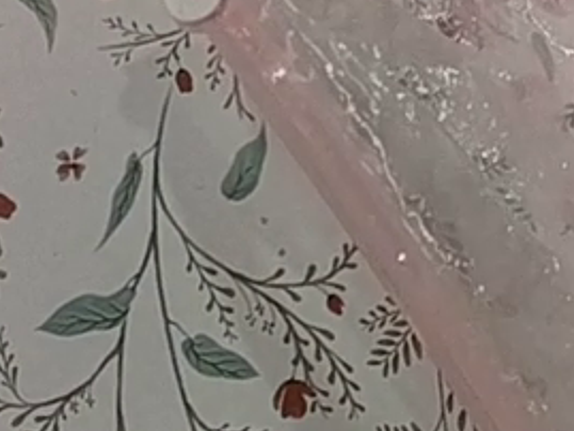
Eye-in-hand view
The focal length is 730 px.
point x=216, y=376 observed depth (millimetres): 214
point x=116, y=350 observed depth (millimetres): 210
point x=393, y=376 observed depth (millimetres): 225
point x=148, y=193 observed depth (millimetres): 222
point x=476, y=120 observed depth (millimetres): 252
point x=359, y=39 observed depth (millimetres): 249
